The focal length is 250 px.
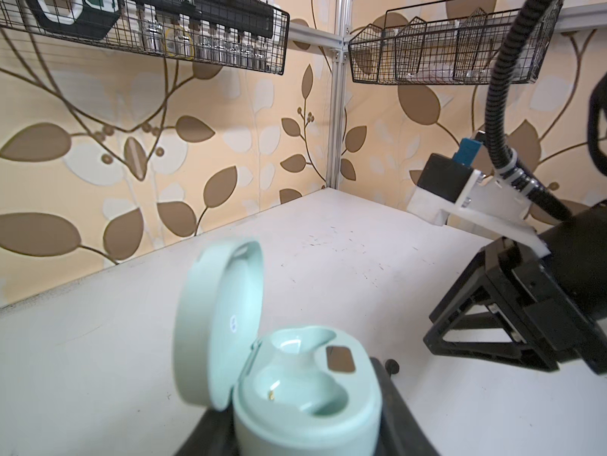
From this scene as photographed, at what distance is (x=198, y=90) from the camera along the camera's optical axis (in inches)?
21.11

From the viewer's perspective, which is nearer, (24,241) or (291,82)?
(24,241)

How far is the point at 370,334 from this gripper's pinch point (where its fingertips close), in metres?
0.29

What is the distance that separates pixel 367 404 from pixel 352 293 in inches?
14.89

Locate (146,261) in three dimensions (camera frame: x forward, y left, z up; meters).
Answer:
(0.506, 0.308, -0.061)

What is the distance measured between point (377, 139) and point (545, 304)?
28.71 inches

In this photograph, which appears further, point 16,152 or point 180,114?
point 180,114

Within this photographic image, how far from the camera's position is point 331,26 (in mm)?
744

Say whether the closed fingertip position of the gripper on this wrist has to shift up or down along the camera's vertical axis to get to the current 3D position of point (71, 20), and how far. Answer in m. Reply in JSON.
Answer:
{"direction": "up", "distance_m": 0.260}

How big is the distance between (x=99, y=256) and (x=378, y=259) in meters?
0.55

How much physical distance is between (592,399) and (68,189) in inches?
30.78

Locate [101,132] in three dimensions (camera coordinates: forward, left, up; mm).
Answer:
(445, 348, 154)

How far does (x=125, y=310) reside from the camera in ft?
1.29

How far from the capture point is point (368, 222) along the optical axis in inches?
26.12

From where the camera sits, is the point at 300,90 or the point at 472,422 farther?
the point at 300,90

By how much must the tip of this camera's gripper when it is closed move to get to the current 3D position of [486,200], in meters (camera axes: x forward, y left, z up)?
(0.084, -0.130, 0.069)

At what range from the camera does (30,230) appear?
1.371ft

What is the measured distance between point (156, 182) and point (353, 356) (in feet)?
1.86

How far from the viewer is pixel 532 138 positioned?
545 millimetres

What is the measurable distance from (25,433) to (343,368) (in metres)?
0.37

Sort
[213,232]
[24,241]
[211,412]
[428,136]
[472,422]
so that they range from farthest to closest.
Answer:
[428,136] → [213,232] → [24,241] → [472,422] → [211,412]

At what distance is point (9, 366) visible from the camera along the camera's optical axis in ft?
1.04

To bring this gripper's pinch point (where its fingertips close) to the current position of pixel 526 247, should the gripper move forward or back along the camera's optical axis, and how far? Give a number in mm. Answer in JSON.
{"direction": "forward", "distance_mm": 70}

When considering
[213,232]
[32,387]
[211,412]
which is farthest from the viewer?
[213,232]

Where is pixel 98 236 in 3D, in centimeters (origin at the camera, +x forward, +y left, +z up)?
(48.5, 38.6, -1.5)

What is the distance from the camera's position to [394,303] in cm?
41.0

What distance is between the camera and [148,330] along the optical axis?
0.36 metres
